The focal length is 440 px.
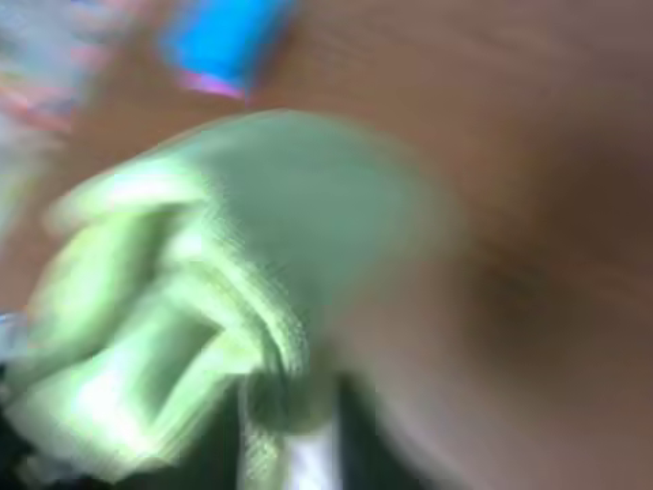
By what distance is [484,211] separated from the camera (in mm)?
434

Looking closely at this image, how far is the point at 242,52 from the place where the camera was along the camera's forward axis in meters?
0.593

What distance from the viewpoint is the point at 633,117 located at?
0.406 metres

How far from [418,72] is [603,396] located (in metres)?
0.370

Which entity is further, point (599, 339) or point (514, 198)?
point (514, 198)

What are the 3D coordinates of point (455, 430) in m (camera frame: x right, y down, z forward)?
(0.107, 0.157, 0.383)

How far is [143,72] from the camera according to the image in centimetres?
78.4

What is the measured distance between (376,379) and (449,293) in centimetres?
10.6

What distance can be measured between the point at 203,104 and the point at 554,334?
565 mm

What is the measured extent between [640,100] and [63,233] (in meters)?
0.811

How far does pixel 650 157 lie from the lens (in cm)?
39.0

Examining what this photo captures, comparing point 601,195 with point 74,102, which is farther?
point 74,102

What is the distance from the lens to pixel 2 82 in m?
0.813

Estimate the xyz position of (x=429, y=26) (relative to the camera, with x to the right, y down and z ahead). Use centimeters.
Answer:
(12.0, -25.9, 53.4)

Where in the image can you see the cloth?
(206,300)

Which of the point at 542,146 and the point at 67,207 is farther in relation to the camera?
the point at 67,207

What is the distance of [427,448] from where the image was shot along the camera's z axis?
38.7 centimetres

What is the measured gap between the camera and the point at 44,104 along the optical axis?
87.5 cm
